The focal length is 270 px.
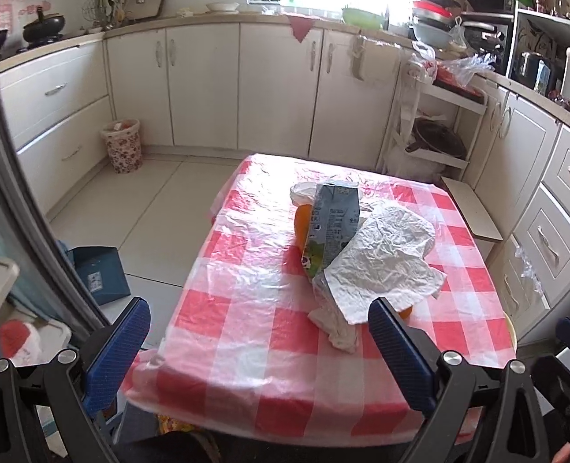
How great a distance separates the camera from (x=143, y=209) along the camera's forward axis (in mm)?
1084

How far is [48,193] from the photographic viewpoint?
0.861 meters

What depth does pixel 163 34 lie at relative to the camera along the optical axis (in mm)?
950

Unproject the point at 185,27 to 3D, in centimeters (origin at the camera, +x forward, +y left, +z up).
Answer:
(94.0, 44.0, 95.7)

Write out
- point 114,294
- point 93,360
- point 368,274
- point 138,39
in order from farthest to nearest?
point 138,39, point 114,294, point 368,274, point 93,360

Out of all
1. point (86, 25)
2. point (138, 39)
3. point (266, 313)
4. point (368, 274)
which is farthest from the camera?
point (86, 25)

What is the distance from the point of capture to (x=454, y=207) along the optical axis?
0.545m

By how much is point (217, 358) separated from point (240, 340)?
3.4 cm

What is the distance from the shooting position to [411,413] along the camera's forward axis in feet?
0.772

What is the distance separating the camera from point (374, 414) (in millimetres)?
235

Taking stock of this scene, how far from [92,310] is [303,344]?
532 millimetres

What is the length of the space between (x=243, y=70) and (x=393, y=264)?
1173 millimetres

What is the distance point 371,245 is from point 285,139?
1.147m

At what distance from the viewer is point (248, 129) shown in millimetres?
1303

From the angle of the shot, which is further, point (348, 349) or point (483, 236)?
point (483, 236)

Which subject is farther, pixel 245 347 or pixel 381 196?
pixel 381 196

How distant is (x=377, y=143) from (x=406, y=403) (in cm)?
126.7

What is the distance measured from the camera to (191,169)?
52.99 inches

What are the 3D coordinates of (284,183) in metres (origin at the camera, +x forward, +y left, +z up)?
(0.530, 0.000, 0.095)

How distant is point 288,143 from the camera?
133.4cm

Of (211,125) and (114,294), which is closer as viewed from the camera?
(114,294)

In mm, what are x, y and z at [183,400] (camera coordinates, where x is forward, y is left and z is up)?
(238, 105, -186)

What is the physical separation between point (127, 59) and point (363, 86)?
120.1 centimetres
